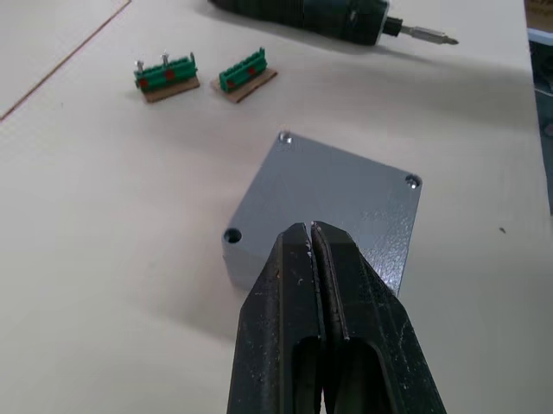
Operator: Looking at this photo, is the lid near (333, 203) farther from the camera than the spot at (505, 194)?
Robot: No
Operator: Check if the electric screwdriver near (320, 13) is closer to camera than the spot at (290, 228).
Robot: No
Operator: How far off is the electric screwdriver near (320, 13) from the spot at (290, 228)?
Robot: 284 mm
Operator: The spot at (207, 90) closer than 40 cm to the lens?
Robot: Yes
